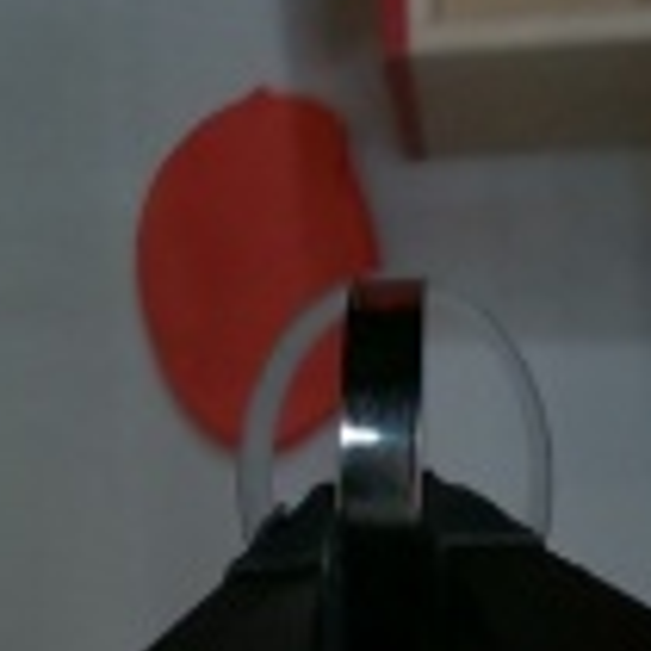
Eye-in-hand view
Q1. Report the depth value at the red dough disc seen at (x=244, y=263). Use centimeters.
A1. The camera is 29.2 cm from the red dough disc seen at (x=244, y=263).

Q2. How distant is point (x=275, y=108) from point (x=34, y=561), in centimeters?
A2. approx 12.8 cm

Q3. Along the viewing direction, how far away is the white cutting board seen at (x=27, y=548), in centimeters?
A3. I'd say 29.9 cm.

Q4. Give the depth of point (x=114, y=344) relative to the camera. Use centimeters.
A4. Depth: 29.8 cm.

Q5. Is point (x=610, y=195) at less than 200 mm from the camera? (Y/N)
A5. N

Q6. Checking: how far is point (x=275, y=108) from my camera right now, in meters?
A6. 0.294 m from the camera.

